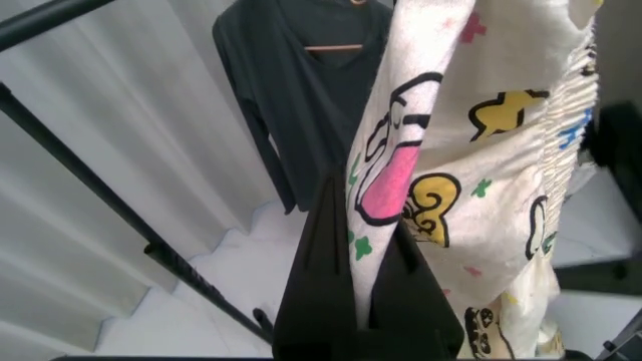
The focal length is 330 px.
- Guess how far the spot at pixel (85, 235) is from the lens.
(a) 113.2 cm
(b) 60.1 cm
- (a) 113.2 cm
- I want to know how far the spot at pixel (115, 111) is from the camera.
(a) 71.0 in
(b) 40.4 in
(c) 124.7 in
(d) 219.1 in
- (b) 40.4 in
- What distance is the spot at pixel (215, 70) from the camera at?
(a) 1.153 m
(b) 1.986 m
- (a) 1.153 m
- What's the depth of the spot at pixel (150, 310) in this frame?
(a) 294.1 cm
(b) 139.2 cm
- (b) 139.2 cm
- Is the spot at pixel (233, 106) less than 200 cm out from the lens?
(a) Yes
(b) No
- (a) Yes
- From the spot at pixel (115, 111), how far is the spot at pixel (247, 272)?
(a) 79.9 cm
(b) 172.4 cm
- (a) 79.9 cm
